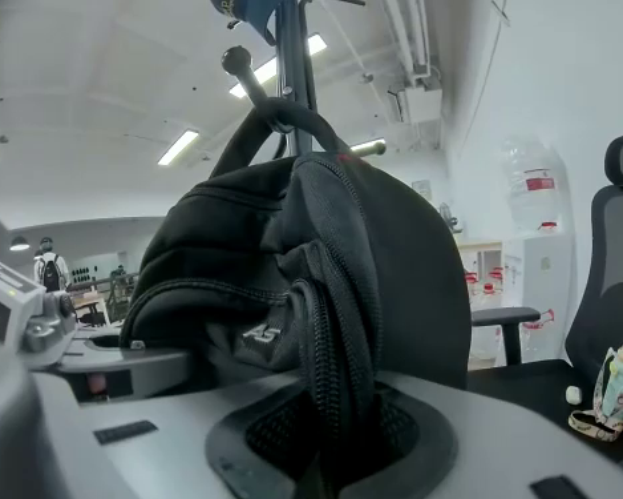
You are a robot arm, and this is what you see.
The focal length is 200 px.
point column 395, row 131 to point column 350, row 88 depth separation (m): 0.8
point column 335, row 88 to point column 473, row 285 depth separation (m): 1.6
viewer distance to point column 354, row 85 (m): 2.6
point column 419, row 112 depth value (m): 2.5
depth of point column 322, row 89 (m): 2.7
